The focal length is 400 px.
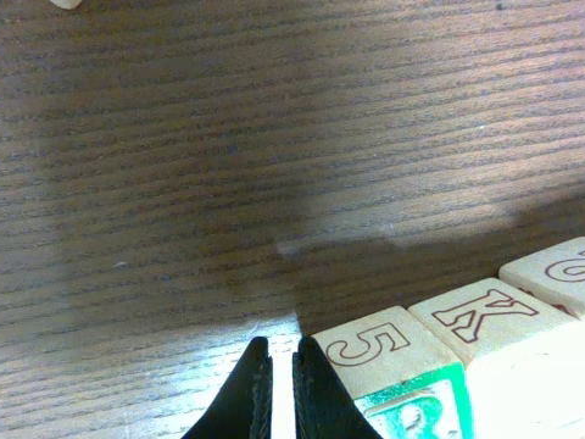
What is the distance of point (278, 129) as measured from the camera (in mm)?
99

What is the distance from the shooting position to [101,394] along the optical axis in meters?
0.104

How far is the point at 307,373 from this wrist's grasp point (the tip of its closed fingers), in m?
0.019

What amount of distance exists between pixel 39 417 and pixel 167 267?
0.176 ft

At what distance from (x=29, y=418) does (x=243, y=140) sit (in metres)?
0.092

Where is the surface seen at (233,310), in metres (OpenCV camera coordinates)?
(-0.016, 0.024, 0.106)

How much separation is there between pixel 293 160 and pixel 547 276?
2.83 inches

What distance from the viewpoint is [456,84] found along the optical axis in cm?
10.5

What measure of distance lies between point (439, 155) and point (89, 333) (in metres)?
0.103

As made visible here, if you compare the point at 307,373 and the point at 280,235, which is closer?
the point at 307,373

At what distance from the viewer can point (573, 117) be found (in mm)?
112

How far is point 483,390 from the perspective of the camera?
3.38 inches

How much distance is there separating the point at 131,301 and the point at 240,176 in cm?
4.3

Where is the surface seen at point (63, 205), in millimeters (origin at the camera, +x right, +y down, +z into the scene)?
(-55, -3, 93)

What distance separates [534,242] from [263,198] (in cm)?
8.1

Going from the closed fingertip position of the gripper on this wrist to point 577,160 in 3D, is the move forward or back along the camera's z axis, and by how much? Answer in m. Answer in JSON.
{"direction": "forward", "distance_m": 0.020}

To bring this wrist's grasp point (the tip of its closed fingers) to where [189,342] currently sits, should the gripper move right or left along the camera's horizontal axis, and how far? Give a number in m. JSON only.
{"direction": "left", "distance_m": 0.023}

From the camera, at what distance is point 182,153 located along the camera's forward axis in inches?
3.77

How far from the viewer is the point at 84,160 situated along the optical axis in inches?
3.63

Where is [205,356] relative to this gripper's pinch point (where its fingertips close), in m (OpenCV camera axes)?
(-0.020, 0.003, 0.012)

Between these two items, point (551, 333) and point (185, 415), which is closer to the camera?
point (551, 333)

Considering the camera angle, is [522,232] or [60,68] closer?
[60,68]

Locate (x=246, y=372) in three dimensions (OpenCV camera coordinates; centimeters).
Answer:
(-0.9, 2.9, 7.6)

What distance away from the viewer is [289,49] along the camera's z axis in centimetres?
9.6

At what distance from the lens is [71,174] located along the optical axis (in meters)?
0.092
